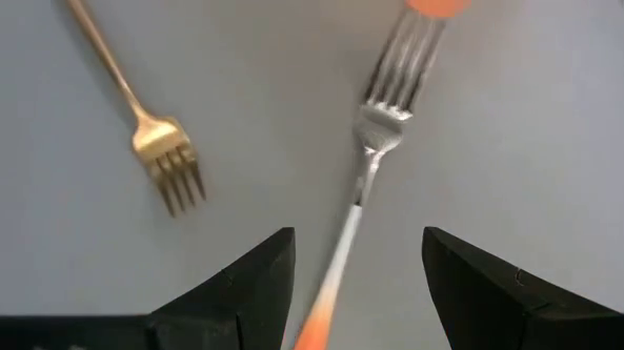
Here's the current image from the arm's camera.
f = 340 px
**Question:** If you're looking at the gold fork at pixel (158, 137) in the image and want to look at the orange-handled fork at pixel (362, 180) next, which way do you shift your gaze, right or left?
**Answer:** right

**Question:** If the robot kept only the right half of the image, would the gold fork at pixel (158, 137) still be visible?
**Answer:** no

